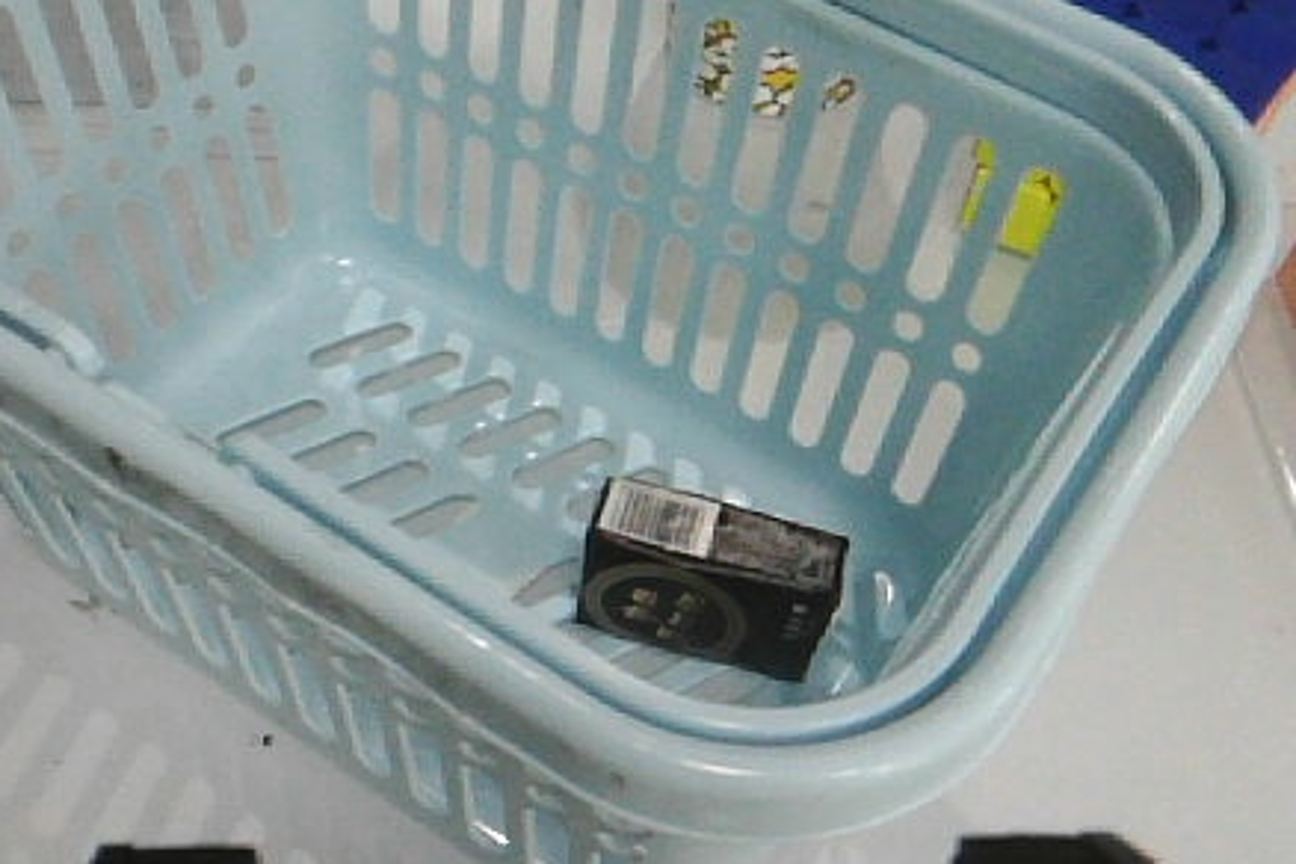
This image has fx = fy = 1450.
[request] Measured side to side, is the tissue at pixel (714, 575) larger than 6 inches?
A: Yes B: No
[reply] B
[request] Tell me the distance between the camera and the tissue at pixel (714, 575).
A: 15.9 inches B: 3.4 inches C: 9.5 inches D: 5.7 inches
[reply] A
